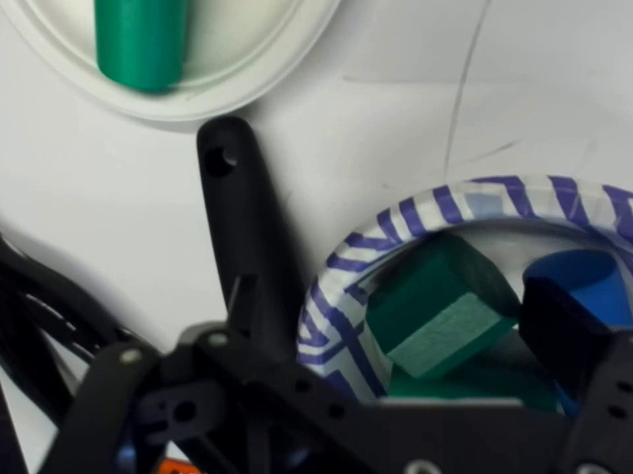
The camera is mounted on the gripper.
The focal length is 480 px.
Where along the depth axis is the surface at x=498, y=438, counting from the camera?
A: 228 mm
B: 141 mm
C: 88 mm
-> C
Please report the distance between the lens and the surface at x=171, y=103.
A: 112 mm
B: 307 mm
C: 509 mm
D: 185 mm
-> D
How far away from the viewer does the surface at x=103, y=133 sit?
A: 218 mm
B: 466 mm
-> A
what's the real distance the surface at x=103, y=133 to the surface at x=512, y=170
A: 85 mm
B: 122 mm
C: 60 mm
D: 175 mm
-> D
